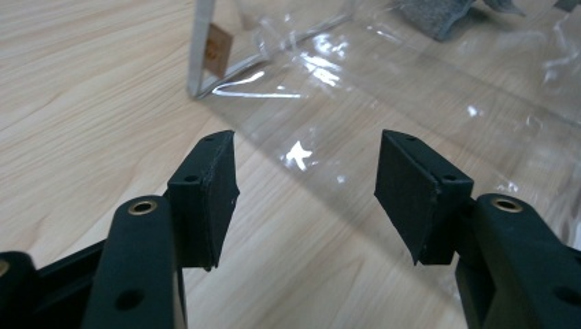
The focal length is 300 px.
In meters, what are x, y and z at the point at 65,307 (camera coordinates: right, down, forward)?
(-0.048, 0.030, 0.063)

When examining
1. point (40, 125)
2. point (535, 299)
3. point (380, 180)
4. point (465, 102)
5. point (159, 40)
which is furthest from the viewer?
point (159, 40)

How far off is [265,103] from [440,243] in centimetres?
16.5

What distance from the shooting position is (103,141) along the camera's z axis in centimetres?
18.8

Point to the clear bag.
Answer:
[411, 76]

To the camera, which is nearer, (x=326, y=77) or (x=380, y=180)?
(x=380, y=180)

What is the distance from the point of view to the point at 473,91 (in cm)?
24.7

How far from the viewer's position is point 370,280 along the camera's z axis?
0.143 meters

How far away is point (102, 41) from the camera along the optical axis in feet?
0.855

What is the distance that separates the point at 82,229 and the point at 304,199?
0.117m

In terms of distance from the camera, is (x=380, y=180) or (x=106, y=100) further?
(x=106, y=100)

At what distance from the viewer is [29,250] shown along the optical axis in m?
0.143

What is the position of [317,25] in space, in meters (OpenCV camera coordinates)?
(0.027, -0.142, 0.303)

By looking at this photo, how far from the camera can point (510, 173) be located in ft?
0.630

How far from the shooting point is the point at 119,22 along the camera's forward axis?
0.283 meters

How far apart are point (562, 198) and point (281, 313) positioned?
18.5cm

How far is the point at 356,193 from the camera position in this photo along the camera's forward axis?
17.5cm

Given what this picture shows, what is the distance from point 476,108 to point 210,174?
9.04 inches
